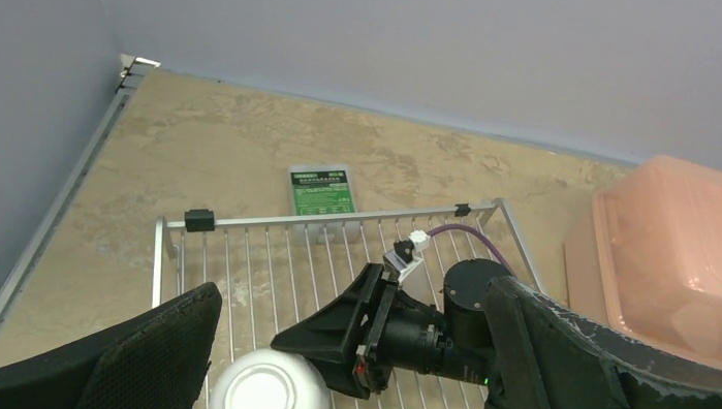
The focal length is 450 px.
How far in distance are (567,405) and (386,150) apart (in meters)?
0.637

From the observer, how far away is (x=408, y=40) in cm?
67.1

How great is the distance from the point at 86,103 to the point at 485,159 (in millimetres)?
613

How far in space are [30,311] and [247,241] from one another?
23.5 cm

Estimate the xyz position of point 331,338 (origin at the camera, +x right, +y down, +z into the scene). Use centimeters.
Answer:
(-2.6, 11.8, 39.0)

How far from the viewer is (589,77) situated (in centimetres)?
69.5

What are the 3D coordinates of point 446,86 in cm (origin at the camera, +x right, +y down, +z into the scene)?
(14.3, -19.6, 73.1)

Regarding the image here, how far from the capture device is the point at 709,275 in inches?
16.10

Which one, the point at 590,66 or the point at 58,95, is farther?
the point at 590,66

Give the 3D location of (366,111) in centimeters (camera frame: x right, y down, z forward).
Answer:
(1.0, -15.8, 75.5)

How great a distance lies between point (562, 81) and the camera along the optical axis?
2.309ft

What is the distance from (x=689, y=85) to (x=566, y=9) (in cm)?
26.7

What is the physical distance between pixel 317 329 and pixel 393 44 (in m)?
0.462

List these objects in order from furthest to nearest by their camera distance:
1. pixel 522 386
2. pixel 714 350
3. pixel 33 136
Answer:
pixel 33 136 → pixel 714 350 → pixel 522 386

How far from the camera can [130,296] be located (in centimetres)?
51.0

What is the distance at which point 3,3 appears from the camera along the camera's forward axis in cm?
48.0

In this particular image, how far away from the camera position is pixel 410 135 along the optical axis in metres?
0.741

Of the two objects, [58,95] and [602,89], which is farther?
[602,89]

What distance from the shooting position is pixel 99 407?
0.082 metres

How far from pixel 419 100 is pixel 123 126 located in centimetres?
45.7

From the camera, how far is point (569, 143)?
2.634ft

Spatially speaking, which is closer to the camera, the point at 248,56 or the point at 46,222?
the point at 46,222

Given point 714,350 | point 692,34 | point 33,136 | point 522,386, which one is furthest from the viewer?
point 692,34
